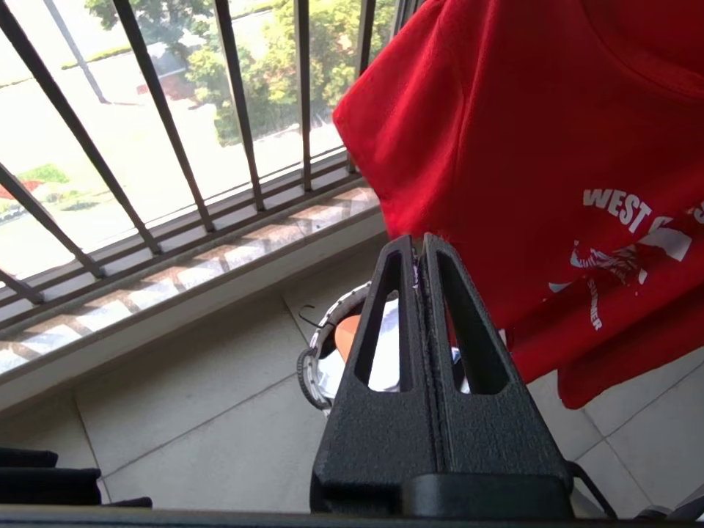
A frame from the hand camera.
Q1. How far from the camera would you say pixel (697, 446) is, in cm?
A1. 132.5 cm

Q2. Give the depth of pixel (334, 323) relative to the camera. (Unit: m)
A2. 1.179 m

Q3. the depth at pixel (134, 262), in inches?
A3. 47.0 in

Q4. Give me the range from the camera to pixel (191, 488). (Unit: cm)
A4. 122.9 cm

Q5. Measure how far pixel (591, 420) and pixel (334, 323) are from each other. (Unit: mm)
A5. 850 mm

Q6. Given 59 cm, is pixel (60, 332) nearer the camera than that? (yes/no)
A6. No

